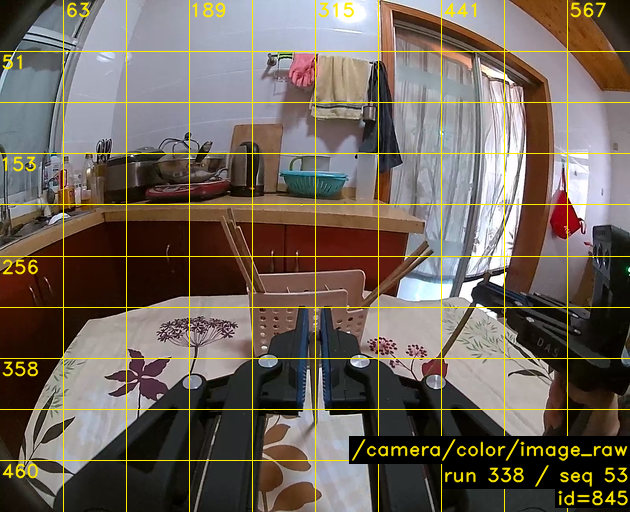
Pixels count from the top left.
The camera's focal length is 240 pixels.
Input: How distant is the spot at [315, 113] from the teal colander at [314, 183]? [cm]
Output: Around 39.8 cm
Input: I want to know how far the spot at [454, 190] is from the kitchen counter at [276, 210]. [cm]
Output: Around 129.2 cm
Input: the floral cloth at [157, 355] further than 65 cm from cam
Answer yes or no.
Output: No
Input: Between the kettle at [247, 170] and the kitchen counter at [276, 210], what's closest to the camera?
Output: The kitchen counter
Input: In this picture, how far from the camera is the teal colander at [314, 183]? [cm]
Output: Around 92.9 cm
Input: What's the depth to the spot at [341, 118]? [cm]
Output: Around 107.7 cm
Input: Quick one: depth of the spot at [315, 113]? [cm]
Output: Around 101.2 cm
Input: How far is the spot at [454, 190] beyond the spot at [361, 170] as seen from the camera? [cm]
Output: Around 42.7 cm
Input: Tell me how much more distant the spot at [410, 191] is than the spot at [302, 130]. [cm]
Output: Around 30.2 cm
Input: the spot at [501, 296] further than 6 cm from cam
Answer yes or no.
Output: Yes
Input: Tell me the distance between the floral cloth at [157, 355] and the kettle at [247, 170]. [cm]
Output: Around 75.0 cm
